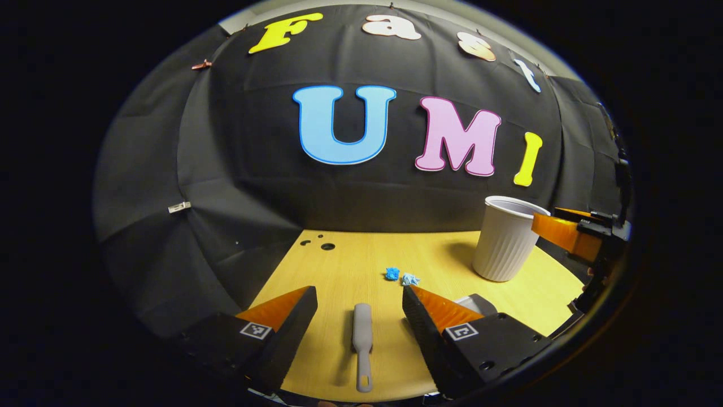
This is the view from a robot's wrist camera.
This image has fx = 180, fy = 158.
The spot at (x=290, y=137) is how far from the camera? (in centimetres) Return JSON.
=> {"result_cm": 52.2}
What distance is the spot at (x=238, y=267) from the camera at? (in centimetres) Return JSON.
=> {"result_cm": 61.1}
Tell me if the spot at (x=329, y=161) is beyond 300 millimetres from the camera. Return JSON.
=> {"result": true}
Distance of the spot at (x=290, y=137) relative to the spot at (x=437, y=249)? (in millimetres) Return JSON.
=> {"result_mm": 671}
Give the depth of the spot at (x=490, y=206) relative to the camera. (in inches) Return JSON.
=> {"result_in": 15.9}
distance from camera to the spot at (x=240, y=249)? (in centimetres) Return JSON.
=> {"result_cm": 61.8}
